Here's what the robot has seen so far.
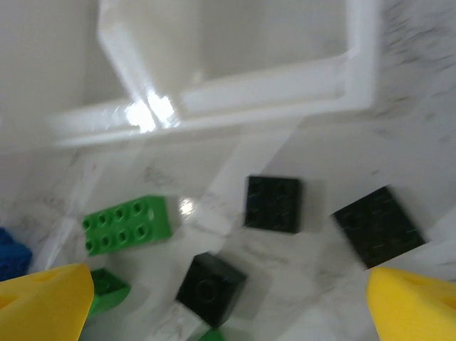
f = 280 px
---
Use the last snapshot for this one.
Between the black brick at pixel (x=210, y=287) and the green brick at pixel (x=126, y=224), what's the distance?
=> Around 7.4cm
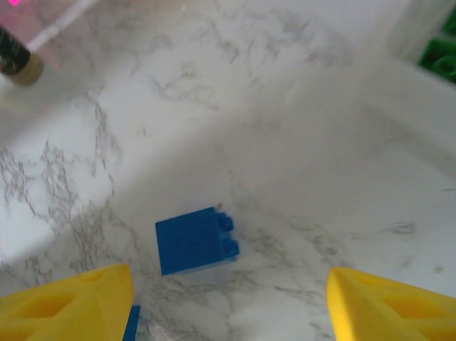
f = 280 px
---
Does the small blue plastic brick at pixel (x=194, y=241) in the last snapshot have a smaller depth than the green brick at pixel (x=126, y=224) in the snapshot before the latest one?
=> Yes
